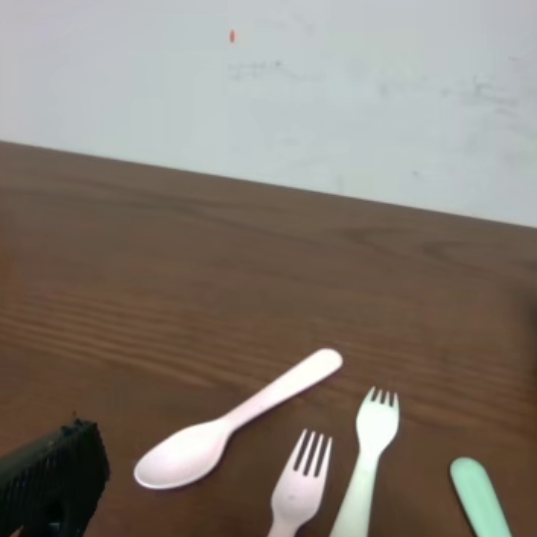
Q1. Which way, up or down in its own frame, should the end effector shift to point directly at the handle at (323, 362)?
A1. Down

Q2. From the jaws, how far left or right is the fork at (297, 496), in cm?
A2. Left: 1.6 centimeters

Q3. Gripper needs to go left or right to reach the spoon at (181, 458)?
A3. Left

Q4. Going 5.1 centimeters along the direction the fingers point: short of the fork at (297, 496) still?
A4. Yes

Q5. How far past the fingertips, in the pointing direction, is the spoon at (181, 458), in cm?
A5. About 13.0 centimeters

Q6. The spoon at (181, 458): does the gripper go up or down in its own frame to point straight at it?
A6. Down

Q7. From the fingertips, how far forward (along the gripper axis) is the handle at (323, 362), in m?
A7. About 0.220 meters

